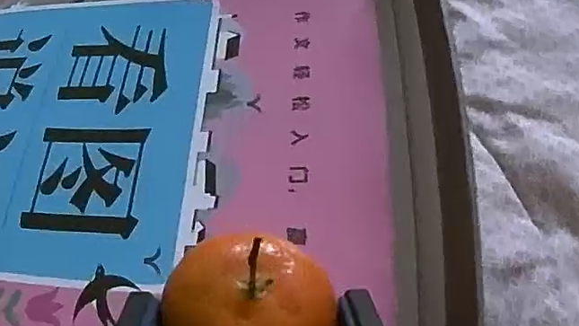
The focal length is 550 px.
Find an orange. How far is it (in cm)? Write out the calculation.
Position in the image: (250, 308)
Opposite edges: (162, 318), (336, 318)
Size in pixels = 336 - 162 = 174 px
Physical size ~ 3.6 cm
Depth = focal length * physical size / size in pixels = 550 * 3.6 / 174 = 11.4 cm
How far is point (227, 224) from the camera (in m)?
0.153
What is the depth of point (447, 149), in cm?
13.6
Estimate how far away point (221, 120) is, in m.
0.172
